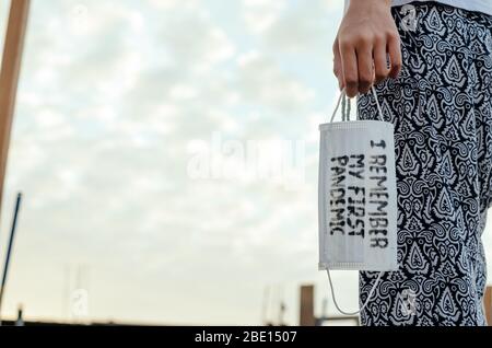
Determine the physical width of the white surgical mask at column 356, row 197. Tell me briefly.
It's about 9.1 cm across.
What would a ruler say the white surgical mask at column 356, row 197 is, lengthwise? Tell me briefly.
26.6 cm or so.
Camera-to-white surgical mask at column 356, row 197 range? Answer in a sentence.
The camera is 100.7 cm from the white surgical mask at column 356, row 197.
